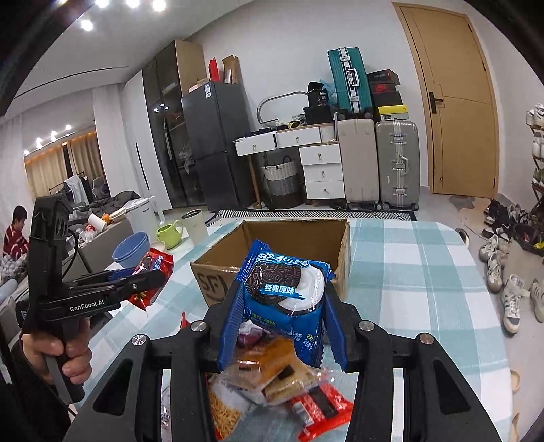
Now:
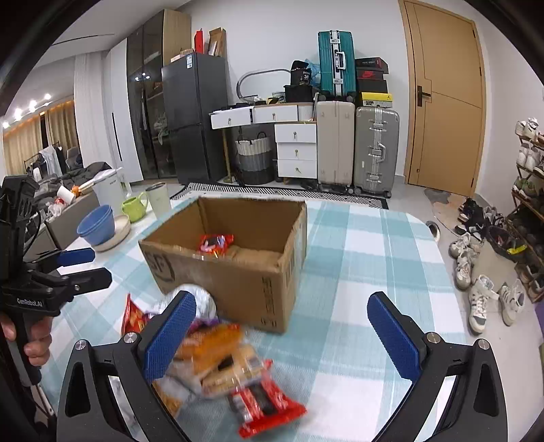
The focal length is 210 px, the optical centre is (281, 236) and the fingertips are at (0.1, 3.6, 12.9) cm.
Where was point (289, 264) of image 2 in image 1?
[342, 276]
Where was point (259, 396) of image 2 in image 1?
[319, 401]
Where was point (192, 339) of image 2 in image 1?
[255, 350]
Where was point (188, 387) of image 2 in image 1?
[248, 398]
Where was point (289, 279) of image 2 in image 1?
[343, 289]
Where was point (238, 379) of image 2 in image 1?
[301, 383]
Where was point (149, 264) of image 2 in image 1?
[200, 285]
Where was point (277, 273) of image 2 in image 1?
[334, 282]
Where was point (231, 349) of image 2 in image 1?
[291, 359]
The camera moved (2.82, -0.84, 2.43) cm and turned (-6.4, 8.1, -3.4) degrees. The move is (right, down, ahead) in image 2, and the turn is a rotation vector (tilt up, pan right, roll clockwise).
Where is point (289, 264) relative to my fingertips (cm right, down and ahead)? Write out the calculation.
Same point in image 1: (342, 276)
Lens distortion: too large to triangulate
Depth by eye ≈ 24.1 cm
Right of the camera = (x - centre x) × depth / focal length = (289 - 281) × 24.1 / 210 = 0.9 cm
Down from the camera = (y - centre y) × depth / focal length = (264 - 236) × 24.1 / 210 = 3.2 cm
From the fingertips = (right, down, depth) - fingertips = (0.9, 3.2, 24.1) - (0.1, 3.6, 12.9) = (0.8, -0.4, 11.2) cm
If I closed now, would that point be between the fingertips? no
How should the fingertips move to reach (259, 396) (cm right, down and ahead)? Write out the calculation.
Same point in image 1: (319, 401)
Lens distortion: too large to triangulate
Depth by eye ≈ 17.4 cm
Right of the camera ≈ -2.3 cm
Down from the camera ≈ 17.0 cm
From the fingertips = (right, down, depth) - fingertips = (-2.3, 17.0, 17.4) - (0.1, 3.6, 12.9) = (-2.4, 13.4, 4.5) cm
If I closed now, would that point be between the fingertips? no
